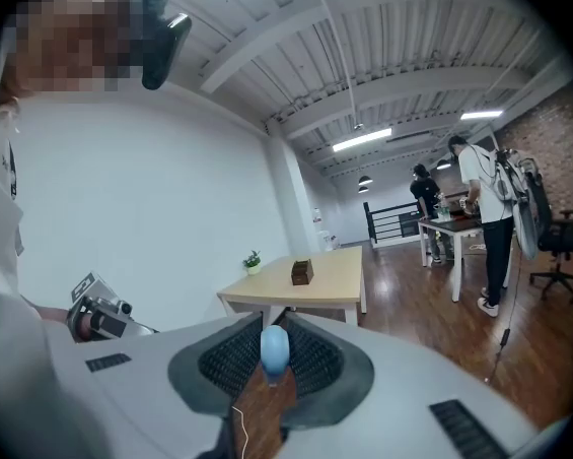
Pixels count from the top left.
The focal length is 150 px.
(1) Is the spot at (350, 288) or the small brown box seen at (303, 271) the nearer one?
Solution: the spot at (350, 288)
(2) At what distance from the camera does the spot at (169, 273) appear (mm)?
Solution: about 791 mm
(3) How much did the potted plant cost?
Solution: Can't tell from the photo.
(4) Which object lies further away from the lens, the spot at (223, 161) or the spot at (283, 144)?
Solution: the spot at (283, 144)
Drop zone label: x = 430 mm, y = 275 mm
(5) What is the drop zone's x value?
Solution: The drop zone's x value is 430 mm.
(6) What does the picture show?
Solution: A gripper holds a light-blue rounded object above a white surface, in a large room with tables, wood-look flooring and people standing in the background.
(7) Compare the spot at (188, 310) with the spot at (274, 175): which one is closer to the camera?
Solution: the spot at (188, 310)
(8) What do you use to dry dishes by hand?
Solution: A dish towel.
